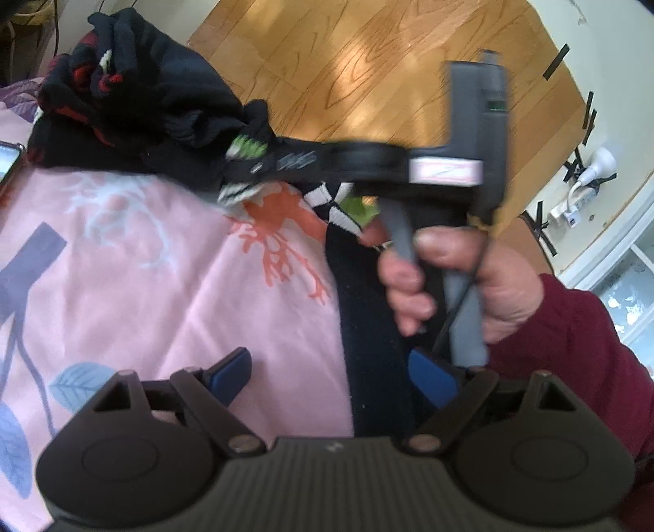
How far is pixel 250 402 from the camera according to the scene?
13.8 cm

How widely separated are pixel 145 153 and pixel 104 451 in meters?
0.194

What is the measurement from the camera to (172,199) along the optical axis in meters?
0.186

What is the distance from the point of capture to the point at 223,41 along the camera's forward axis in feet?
1.145

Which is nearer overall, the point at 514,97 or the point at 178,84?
the point at 178,84

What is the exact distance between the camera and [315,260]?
27.0 centimetres

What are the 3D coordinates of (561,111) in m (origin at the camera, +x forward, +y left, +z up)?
(0.452, -0.492, 0.375)

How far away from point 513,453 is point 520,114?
0.654m

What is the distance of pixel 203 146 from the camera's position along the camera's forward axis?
188mm

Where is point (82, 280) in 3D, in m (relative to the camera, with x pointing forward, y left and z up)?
(0.107, 0.119, 0.001)

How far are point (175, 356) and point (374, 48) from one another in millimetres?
516

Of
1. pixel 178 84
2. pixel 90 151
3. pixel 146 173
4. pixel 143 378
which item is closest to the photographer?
pixel 143 378

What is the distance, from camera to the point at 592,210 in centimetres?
62.9

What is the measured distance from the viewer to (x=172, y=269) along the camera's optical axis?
0.502 feet

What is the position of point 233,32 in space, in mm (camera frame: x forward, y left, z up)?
(343, 163, 398)

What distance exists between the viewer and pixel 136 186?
0.546ft

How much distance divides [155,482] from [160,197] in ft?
0.619

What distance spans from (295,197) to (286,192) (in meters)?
0.012

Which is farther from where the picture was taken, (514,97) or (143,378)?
(514,97)

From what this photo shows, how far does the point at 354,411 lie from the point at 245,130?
21.2cm

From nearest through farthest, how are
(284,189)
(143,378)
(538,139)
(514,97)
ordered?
(143,378), (284,189), (514,97), (538,139)

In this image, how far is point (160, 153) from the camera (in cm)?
17.3

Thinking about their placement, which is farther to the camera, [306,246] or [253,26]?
[253,26]
